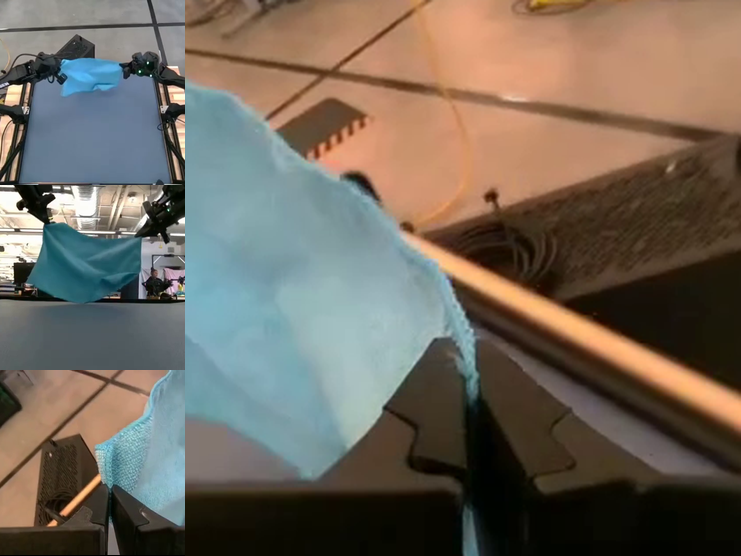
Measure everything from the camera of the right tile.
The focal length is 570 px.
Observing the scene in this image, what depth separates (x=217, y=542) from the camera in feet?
0.110

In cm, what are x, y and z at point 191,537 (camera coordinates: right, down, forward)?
(-1.7, 1.6, 3.3)

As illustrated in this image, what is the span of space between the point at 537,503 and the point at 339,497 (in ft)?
0.105

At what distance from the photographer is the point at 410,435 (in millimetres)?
67

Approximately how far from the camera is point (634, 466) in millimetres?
64

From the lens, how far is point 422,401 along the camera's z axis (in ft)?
0.251

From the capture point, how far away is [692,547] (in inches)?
1.45

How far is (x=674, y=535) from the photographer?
38mm

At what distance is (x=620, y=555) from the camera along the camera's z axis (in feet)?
0.146

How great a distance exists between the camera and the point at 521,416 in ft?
0.244

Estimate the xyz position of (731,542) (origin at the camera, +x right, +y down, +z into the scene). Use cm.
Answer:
(1.6, 1.6, 3.7)

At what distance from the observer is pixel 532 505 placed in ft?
0.204

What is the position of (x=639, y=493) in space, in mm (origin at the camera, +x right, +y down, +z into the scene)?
(12, 15, 42)
